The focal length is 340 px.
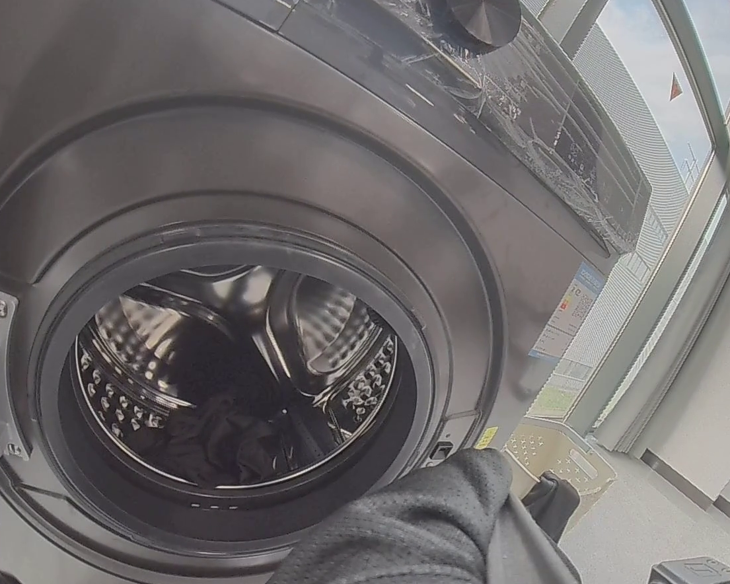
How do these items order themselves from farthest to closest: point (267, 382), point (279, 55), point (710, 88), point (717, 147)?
point (717, 147), point (710, 88), point (267, 382), point (279, 55)

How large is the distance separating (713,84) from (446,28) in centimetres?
197.3

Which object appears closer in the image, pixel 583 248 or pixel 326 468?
pixel 583 248

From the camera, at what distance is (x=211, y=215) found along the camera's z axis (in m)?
0.192

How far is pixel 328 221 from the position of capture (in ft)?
0.708

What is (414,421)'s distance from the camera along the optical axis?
304 mm

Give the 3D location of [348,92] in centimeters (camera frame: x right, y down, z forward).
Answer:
(-1.4, -10.7, 17.5)

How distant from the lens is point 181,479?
33.7 centimetres

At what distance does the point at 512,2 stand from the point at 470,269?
0.619ft

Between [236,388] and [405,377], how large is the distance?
36.1 centimetres

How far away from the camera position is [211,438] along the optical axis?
1.344ft

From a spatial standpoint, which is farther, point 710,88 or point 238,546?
point 710,88

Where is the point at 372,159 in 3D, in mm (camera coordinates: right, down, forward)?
(2, -80, 204)

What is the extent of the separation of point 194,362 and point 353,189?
17.43 inches

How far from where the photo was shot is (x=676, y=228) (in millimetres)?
1432

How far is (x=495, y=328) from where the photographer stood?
0.943ft

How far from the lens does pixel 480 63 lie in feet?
0.588

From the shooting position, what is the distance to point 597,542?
2.759 feet

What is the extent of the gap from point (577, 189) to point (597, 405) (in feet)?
6.370

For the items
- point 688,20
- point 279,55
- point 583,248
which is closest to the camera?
point 279,55

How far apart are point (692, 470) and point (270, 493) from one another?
244.0 cm

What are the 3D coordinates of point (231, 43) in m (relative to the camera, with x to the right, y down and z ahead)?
(-0.072, -0.120, 0.150)

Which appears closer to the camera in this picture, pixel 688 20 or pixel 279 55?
pixel 279 55
